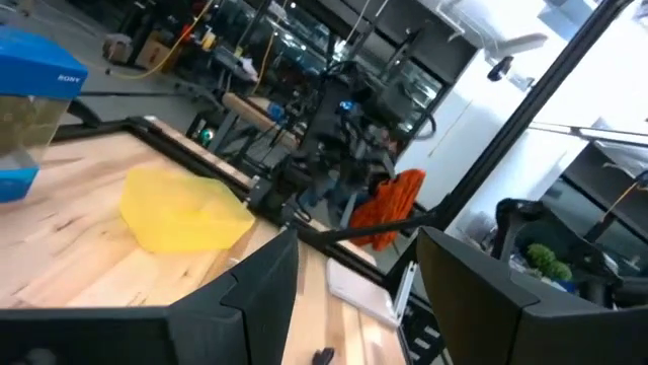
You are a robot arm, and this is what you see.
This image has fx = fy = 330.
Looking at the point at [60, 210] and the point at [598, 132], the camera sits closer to the point at [60, 210].
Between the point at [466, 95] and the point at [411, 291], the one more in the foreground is the point at [411, 291].
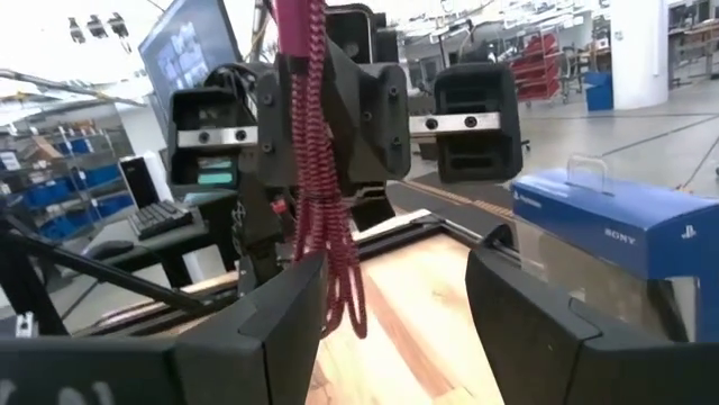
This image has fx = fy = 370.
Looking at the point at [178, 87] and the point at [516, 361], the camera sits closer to the point at [516, 361].
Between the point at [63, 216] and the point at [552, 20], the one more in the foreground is the point at [63, 216].
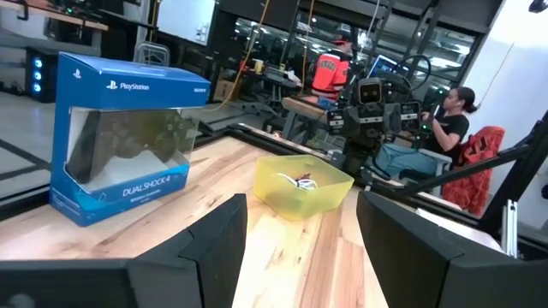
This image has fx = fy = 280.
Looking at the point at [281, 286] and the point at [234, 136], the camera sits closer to the point at [281, 286].
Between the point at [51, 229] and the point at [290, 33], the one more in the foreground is the point at [51, 229].
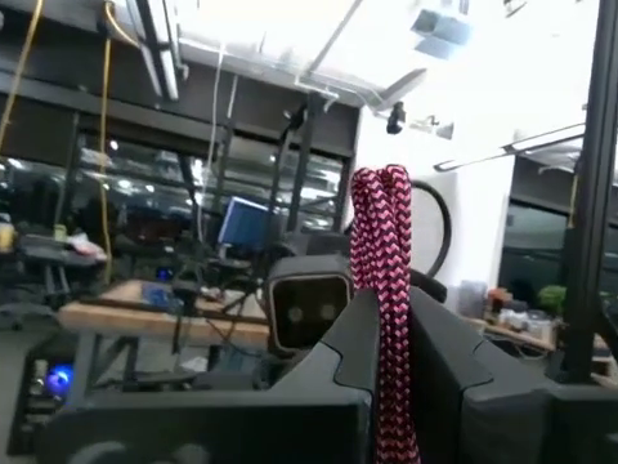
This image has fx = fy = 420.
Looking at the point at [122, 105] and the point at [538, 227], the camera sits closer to the point at [122, 105].
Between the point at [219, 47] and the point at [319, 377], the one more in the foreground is the point at [319, 377].
